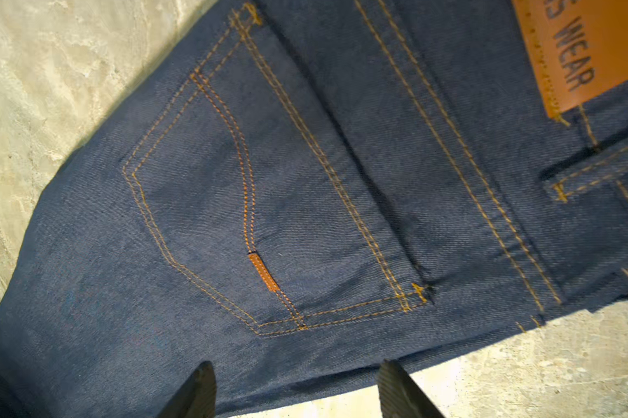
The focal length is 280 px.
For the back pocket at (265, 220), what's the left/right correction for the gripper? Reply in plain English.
The lateral shift required before the jaws line up with the back pocket at (265, 220) is 1.6 cm to the left.
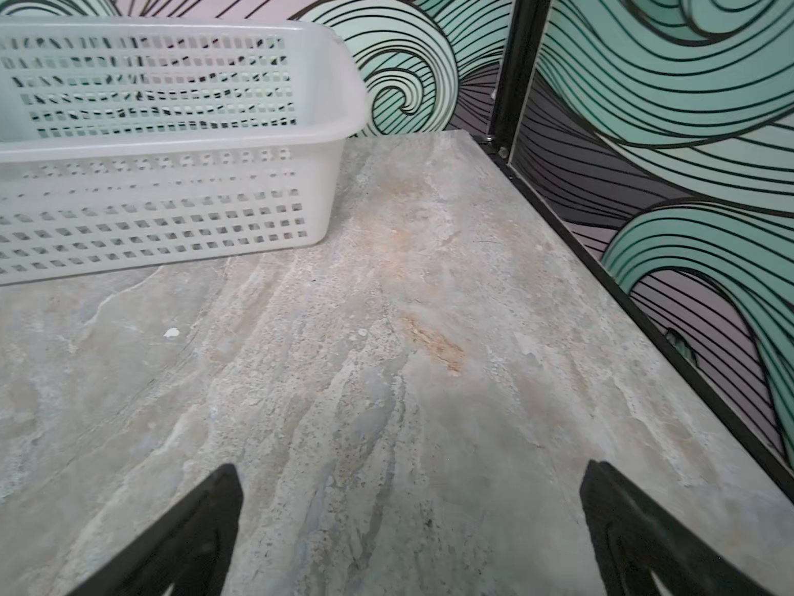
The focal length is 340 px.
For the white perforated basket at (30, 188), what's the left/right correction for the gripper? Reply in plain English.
The lateral shift required before the jaws line up with the white perforated basket at (30, 188) is 19.6 cm to the left.
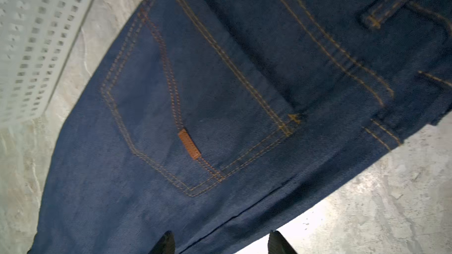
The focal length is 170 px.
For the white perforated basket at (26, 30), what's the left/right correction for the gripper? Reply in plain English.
The lateral shift required before the jaws line up with the white perforated basket at (26, 30) is 17.5 cm to the left.
